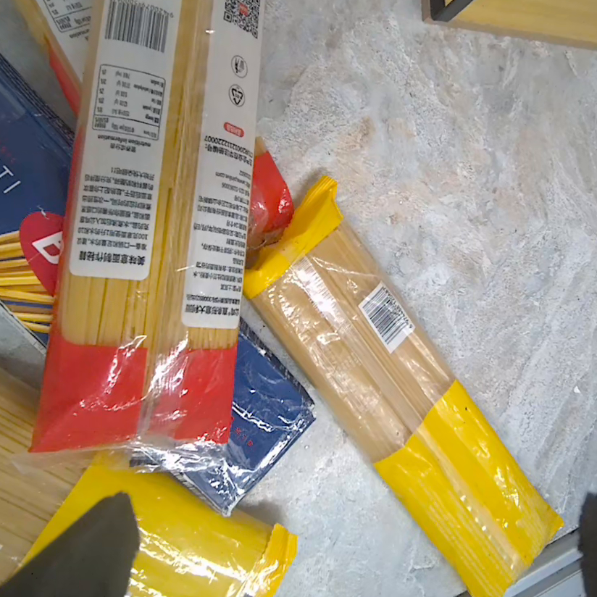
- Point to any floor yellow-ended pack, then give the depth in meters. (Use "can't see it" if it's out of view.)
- column 398, row 382, 0.316 meters
